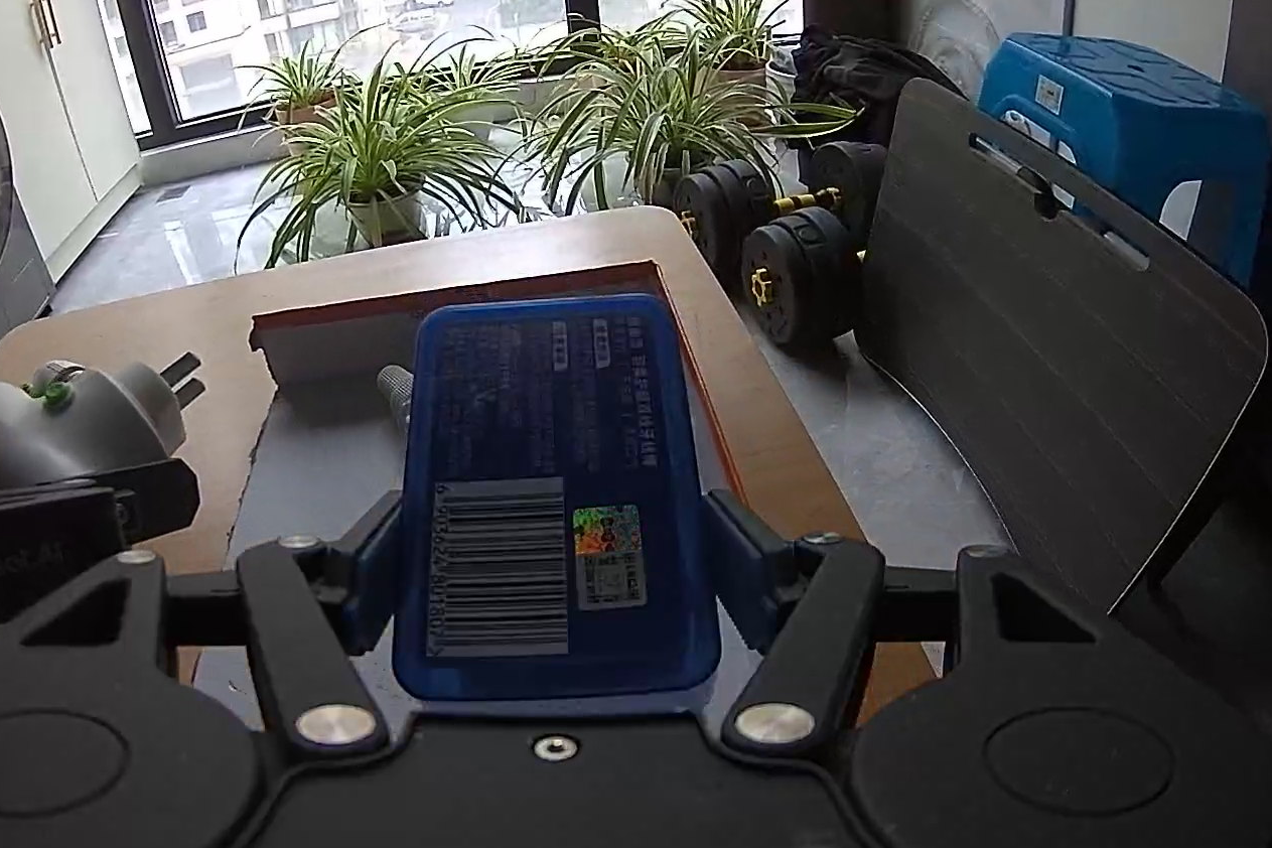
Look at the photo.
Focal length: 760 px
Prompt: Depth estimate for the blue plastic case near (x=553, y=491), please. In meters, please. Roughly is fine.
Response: roughly 0.12 m

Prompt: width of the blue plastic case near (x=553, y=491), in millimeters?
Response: roughly 51 mm

